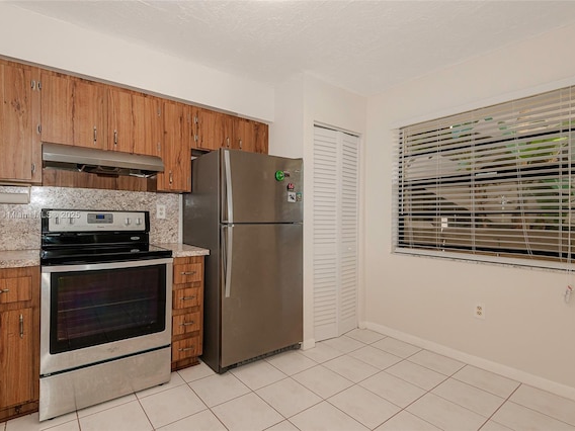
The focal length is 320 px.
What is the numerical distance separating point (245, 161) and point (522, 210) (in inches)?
87.1

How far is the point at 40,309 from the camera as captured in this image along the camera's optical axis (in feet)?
6.07

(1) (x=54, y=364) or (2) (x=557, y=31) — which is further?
(2) (x=557, y=31)

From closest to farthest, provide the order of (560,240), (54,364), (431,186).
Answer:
(54,364) < (560,240) < (431,186)

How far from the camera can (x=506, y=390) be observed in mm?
2384

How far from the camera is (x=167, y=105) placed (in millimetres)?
2723

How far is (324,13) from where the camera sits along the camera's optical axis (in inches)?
84.6

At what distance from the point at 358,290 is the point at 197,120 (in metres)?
2.49

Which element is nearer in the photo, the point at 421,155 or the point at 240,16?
the point at 240,16

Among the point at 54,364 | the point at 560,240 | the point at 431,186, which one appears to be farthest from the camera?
the point at 431,186

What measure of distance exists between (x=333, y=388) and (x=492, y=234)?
180 cm

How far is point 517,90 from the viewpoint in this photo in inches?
101

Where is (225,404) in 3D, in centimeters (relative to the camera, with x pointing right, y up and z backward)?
(-42, -125, -209)

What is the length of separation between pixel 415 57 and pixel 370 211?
5.15ft

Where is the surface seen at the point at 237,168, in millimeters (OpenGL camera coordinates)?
(-408, 380, -2539)

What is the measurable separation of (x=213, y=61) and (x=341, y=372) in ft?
9.47

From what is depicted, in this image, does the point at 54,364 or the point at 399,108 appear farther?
the point at 399,108

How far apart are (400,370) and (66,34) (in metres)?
3.62

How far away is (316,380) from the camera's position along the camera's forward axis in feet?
7.98

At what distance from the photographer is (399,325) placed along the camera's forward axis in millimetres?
3330

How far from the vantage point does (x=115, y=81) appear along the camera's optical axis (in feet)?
7.92

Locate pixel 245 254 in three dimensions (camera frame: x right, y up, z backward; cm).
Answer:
(-35, -32, -258)

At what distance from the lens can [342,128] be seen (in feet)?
11.1
